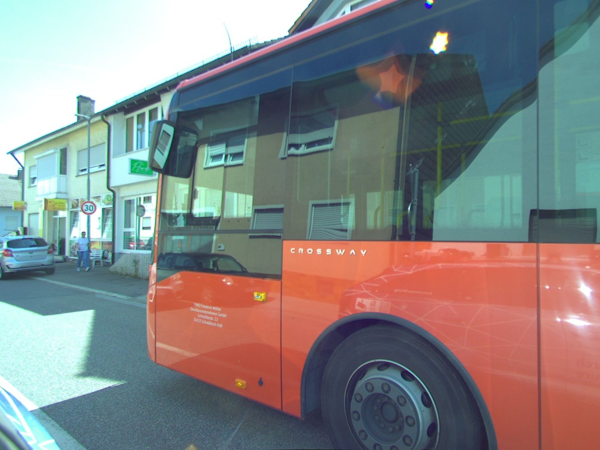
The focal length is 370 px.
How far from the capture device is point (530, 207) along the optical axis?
1.65 m

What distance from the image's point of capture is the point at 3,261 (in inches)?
533

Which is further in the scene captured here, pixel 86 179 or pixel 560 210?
pixel 86 179

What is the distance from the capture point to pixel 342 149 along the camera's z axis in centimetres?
304

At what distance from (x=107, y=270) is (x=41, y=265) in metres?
2.44

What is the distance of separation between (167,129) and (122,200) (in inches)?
587

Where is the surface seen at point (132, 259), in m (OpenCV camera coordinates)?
(-5.92, 1.18, 13.49)

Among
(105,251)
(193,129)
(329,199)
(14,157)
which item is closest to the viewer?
(329,199)

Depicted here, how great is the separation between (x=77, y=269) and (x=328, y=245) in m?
16.4

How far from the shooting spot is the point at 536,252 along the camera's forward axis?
1.59 m

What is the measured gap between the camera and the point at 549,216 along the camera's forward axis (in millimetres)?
1639

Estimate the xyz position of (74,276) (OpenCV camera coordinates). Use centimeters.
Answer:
(-858, 190, 1456)

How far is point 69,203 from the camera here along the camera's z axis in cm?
2009

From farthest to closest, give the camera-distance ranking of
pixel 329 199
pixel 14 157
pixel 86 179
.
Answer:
1. pixel 14 157
2. pixel 86 179
3. pixel 329 199

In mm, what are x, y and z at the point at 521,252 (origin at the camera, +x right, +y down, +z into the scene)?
(980, 118, 1616)

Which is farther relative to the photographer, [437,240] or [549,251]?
[437,240]

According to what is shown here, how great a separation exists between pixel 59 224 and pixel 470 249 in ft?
81.1

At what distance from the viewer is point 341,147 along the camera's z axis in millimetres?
3020

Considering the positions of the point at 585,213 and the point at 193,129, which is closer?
the point at 585,213

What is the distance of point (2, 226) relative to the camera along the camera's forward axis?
36.7 m

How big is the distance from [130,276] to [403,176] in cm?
1336

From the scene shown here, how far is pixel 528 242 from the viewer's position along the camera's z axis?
163cm

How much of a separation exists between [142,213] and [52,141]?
8.63 meters
